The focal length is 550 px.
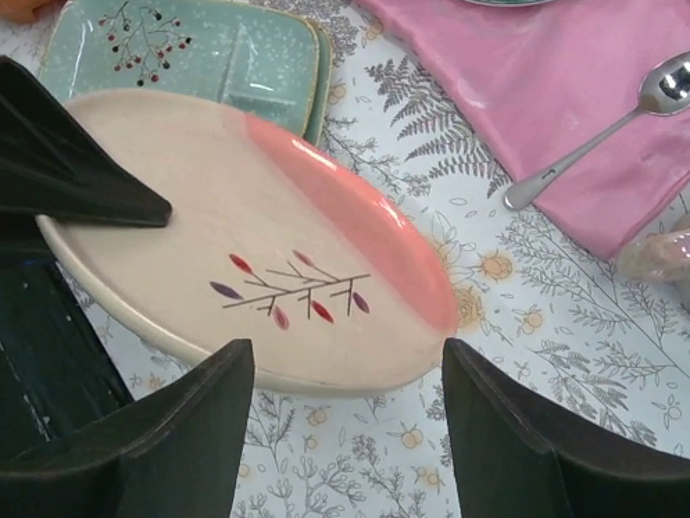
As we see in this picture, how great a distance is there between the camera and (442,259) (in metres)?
0.39

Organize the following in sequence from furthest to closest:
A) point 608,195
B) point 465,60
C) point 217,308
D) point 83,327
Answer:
point 83,327, point 465,60, point 608,195, point 217,308

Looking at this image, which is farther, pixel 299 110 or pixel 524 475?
pixel 299 110

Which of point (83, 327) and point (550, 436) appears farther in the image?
point (83, 327)

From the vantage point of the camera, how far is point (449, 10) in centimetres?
41.1

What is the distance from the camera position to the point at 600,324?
36.6cm

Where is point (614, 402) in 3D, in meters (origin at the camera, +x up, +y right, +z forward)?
(-0.095, 0.179, 0.355)

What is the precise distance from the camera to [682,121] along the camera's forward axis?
37.4cm

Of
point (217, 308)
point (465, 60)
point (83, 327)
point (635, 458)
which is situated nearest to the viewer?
point (635, 458)

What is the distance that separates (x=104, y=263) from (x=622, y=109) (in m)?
0.36

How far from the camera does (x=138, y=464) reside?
6.9 cm

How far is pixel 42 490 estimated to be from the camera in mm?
48

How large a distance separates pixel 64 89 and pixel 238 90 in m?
0.14

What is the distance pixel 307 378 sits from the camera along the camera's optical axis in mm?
198

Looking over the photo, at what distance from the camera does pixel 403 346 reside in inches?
10.13

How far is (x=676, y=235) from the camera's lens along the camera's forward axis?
28.2 cm

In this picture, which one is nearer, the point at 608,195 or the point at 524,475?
the point at 524,475

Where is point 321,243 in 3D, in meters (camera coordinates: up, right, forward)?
(0.008, -0.012, 0.290)

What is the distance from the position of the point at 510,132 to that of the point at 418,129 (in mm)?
67

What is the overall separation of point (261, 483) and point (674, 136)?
14.84 inches

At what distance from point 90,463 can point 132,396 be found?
38.9 cm

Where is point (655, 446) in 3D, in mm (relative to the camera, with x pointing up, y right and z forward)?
(-122, 203, 345)

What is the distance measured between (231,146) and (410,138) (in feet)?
0.52
